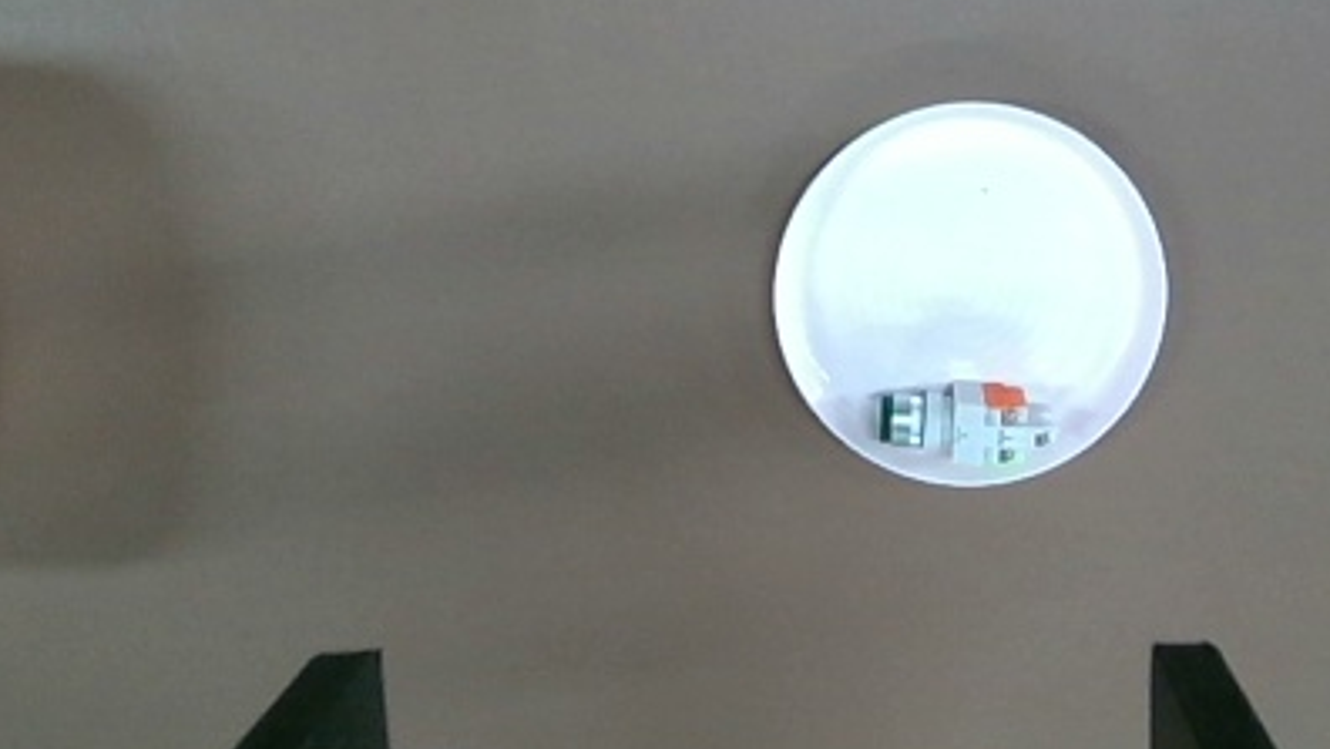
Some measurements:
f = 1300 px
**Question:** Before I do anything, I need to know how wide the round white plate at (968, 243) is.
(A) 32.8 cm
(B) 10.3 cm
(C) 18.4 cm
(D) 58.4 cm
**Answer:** C

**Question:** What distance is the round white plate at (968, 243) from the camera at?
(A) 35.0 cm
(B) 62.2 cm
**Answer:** B

